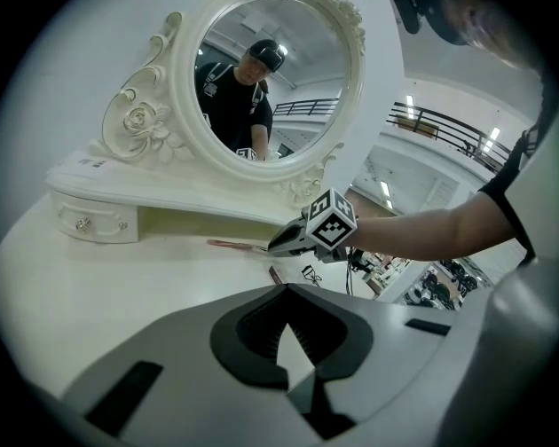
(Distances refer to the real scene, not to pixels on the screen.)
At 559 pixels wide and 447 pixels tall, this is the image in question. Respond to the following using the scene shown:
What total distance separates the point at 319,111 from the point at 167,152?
4.684 metres

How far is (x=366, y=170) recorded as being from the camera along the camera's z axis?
3574 millimetres

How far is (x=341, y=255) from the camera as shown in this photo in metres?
0.282

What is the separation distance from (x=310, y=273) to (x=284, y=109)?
19.559 ft

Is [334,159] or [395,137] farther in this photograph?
[395,137]

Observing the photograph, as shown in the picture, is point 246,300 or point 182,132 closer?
point 246,300

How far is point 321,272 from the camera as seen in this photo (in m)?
0.404

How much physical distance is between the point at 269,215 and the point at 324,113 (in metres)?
4.478

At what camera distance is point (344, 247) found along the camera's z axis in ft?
0.917

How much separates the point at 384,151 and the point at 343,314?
3.284 meters

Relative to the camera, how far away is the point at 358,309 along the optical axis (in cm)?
6.4

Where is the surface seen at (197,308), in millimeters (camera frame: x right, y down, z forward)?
(-50, 51, 67)

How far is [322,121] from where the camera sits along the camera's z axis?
10.245 feet

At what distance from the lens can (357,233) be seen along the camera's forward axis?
25.0 cm

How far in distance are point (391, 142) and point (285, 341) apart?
10.435 ft

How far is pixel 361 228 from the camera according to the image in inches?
9.68

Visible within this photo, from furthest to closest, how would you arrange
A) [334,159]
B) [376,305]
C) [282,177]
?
[334,159]
[282,177]
[376,305]

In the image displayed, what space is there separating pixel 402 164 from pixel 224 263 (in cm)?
356.6

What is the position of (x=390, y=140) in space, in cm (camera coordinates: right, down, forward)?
(210.2, -157.7, 184.5)

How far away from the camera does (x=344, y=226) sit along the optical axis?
21.0 cm

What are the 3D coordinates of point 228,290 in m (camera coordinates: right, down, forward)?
(-0.088, 0.115, 0.210)

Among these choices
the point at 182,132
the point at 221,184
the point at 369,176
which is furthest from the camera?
the point at 369,176

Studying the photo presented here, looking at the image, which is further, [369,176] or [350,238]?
[369,176]
